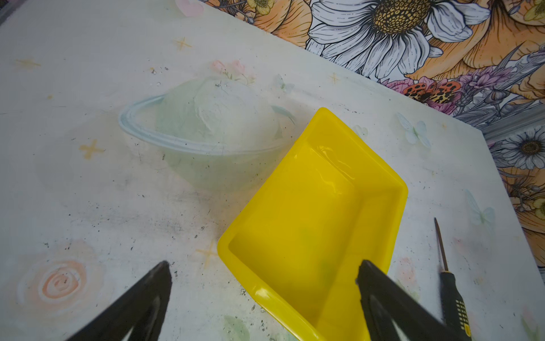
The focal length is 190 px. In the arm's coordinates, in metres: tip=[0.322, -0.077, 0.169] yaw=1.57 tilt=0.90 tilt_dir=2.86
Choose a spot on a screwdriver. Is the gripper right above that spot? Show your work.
Screwdriver: pixel (450, 295)
Where the gripper would land: (234, 262)
Offset right in the picture ≈ 0.375 m
Offset up in the picture ≈ -0.060 m
Picture right, in the arm's axes = (cos(yaw), sin(yaw)) = (cos(1.57), sin(1.57)) = (0.001, 1.000)
Picture up, in the arm's axes = (-sin(yaw), cos(yaw)) = (-1.000, 0.001)
Move = offset right · picture right + offset up · picture up = 0.375 · (0.001, 1.000) + (-0.060) · (-1.000, 0.001) = (0.060, 0.375) m
Target = tip + move = (0.322, -0.077) + (0.060, 0.375) = (0.382, 0.298) m
Length of the move = √(0.060² + 0.375²) = 0.380 m
Lined up (within 0.02 m)? 0.380 ≥ 0.02, so no
